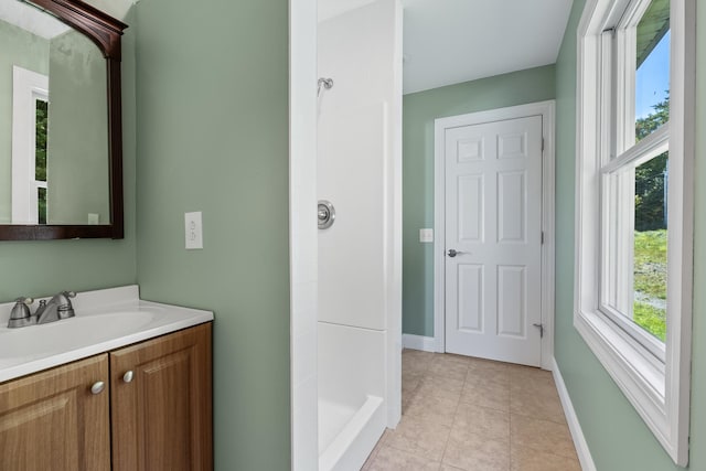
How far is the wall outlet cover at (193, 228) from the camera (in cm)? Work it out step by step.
Edge pixels: (193, 211), (194, 249)
True span ≈ 13.5 cm
Span in the image = √((194 - 193)² + (249 - 211)²) = 38 px
Focal length ≈ 330 px
Distance = focal length · true span / span in the image = 330 · 13.5 / 38 = 117.2 cm
